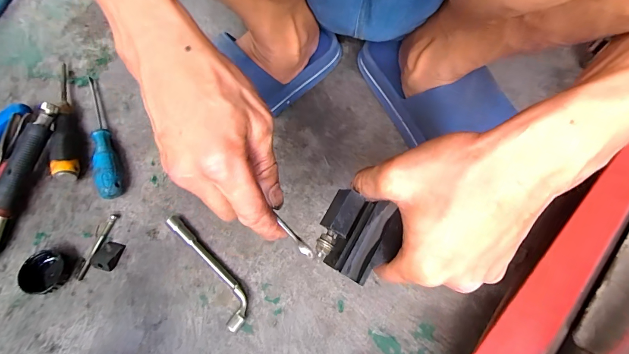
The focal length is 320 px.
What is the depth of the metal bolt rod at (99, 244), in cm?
36.7
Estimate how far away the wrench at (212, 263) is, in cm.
35.1
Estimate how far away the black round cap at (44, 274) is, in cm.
34.8
